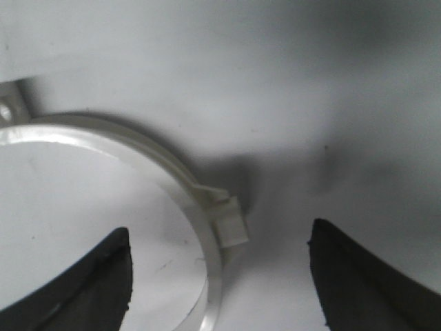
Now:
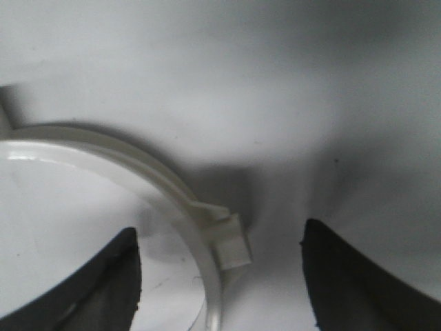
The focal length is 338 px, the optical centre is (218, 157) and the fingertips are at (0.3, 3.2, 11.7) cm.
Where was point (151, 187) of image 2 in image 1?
[159, 169]
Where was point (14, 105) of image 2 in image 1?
[33, 95]
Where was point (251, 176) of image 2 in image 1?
[251, 164]
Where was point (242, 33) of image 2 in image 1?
[241, 30]
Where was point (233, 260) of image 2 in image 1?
[232, 238]
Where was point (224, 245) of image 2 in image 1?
[224, 224]
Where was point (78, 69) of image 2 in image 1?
[92, 62]
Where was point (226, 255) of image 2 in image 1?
[226, 233]
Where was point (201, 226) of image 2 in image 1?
[203, 207]
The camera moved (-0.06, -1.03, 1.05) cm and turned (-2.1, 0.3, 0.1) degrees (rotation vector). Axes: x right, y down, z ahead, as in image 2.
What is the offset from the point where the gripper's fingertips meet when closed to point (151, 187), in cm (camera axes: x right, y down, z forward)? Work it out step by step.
Match in image 1: (159, 169)
Lens distortion: small
Without the rotation = (159, 169) rotated by (2.1, -0.3, -0.1) degrees = (157, 157)
Parallax in y = 157 - 187 = -30 px
Pixels from centre = 157 - 157 = 0 px
Depth = (focal length · move down - pixels from centre · move ahead) / parallax = (338 · (-1.03) - 0 · 1.05) / (-30) = (-348.14 - 0) / (-30) = -348.14 / (-30) = 11.6 cm
Right of the camera = (x - centre x) · depth / focal length = (151 - 218) · 11.6 / 338 = -2.3 cm
Down from the camera = (y - centre y) · depth / focal length = (187 - 157) · 11.6 / 338 = 1.0 cm
From the fingertips = (right, down, depth) - fingertips = (-2.3, 1.0, 11.6) - (0.3, 3.2, 11.7) = (-2.6, -2.2, -0.1) cm
Is that point where the fingertips would close? no
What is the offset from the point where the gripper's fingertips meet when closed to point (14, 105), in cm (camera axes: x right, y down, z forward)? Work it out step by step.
Match in image 1: (33, 95)
Lens distortion: small
Without the rotation = (33, 95) rotated by (2.1, -0.3, -0.1) degrees = (29, 82)
Parallax in y = 82 - 105 = -23 px
Pixels from centre = 82 - 157 = -75 px
Depth = (focal length · move down - pixels from centre · move ahead) / parallax = (338 · (-1.03) - (-75) · 1.05) / (-23) = (-348.14 - (-78.75)) / (-23) = -269.39 / (-23) = 11.7 cm
Right of the camera = (x - centre x) · depth / focal length = (14 - 218) · 11.7 / 338 = -7.1 cm
Down from the camera = (y - centre y) · depth / focal length = (105 - 157) · 11.7 / 338 = -1.8 cm
From the fingertips = (right, down, depth) - fingertips = (-7.1, -1.8, 11.7) - (0.3, 3.2, 11.7) = (-7.4, -5.0, 0.0) cm
Is that point where the fingertips would close? no
